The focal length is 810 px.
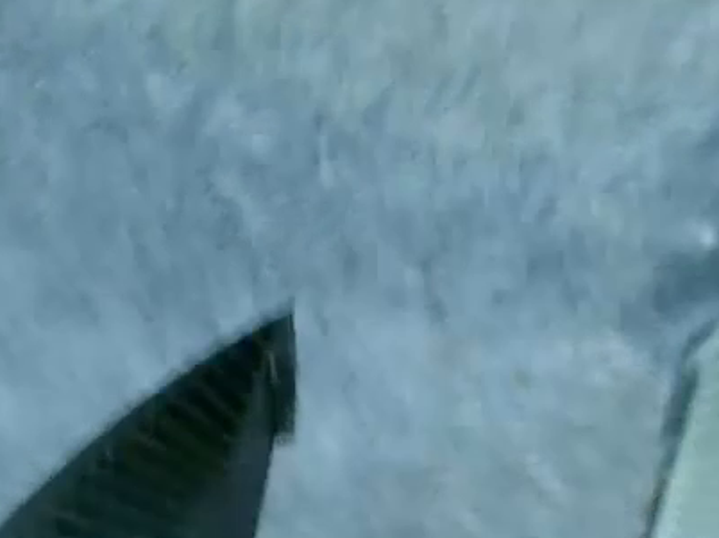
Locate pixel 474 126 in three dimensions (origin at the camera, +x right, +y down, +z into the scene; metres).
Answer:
(0.019, -0.024, 0.134)

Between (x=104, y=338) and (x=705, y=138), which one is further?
(x=104, y=338)

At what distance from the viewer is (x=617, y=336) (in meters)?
0.136

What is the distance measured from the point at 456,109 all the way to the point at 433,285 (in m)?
0.030

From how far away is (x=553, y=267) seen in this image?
13.6 cm

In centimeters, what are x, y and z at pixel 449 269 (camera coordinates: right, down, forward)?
(1.5, 0.0, 13.9)

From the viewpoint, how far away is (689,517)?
0.090 m

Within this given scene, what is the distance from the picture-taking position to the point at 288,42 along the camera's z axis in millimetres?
138

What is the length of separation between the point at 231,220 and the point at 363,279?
27 millimetres

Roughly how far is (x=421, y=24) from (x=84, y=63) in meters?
0.063

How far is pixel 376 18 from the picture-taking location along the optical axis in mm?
134

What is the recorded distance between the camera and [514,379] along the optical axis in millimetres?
141

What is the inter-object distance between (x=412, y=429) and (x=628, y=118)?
65 mm

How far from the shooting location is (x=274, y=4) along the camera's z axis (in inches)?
5.40

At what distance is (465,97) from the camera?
5.25 inches

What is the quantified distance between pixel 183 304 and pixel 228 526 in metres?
0.061

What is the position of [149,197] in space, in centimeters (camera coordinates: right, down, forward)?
(-3.9, -1.3, 14.9)

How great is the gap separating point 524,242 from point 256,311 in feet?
0.164

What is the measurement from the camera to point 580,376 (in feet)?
0.454
